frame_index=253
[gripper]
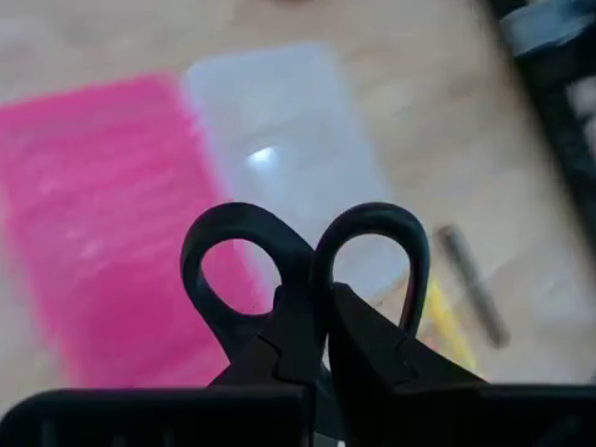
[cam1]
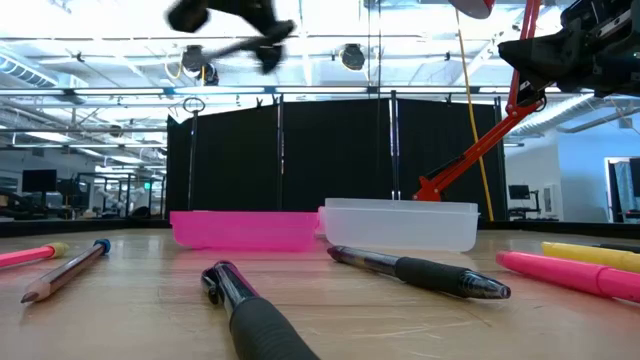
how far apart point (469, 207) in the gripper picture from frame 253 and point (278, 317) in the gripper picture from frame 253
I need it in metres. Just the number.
0.433
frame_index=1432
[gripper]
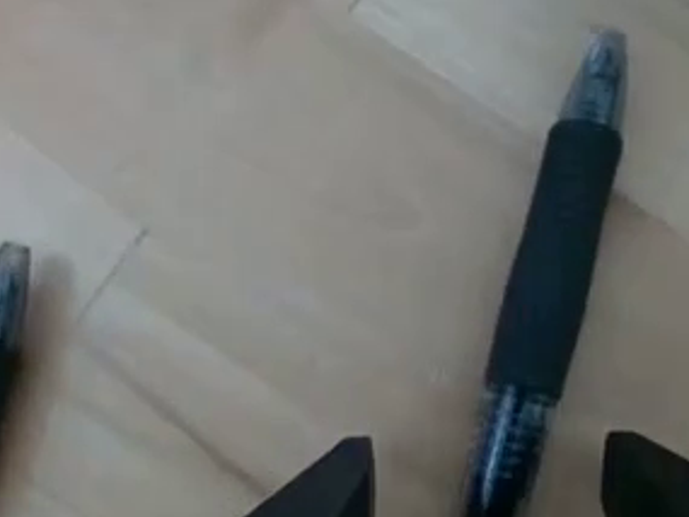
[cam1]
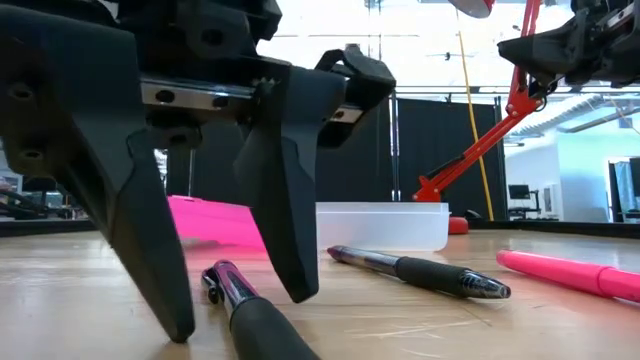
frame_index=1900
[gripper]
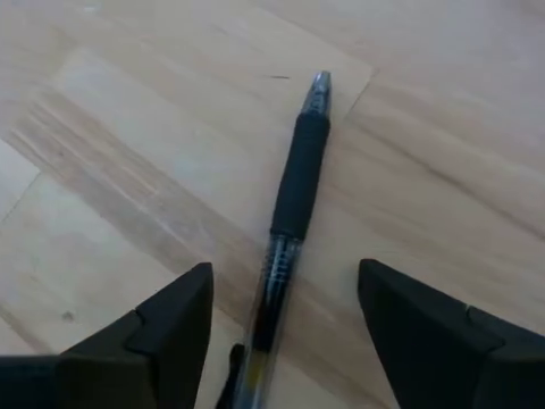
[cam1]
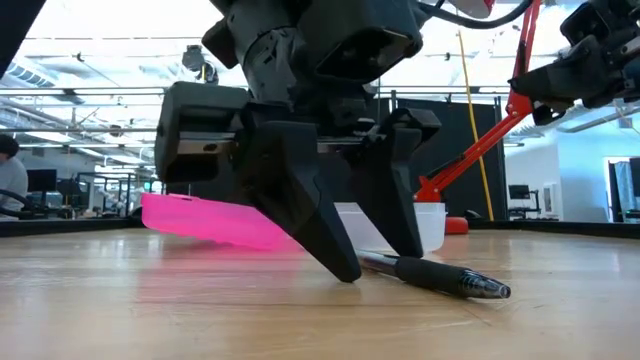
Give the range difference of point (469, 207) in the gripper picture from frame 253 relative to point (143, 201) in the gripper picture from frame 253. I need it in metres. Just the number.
0.169
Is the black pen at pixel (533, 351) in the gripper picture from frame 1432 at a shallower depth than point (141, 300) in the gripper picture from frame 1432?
Yes
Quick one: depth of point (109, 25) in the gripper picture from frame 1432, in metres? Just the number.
0.145
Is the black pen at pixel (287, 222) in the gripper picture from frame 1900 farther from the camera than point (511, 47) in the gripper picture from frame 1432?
No
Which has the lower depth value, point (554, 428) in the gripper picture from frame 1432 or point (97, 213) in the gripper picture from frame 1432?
point (554, 428) in the gripper picture from frame 1432
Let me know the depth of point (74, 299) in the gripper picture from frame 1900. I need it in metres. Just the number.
0.111
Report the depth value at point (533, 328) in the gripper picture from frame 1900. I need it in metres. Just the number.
0.101
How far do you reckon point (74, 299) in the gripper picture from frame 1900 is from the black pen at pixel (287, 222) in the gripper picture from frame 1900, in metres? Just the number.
0.071
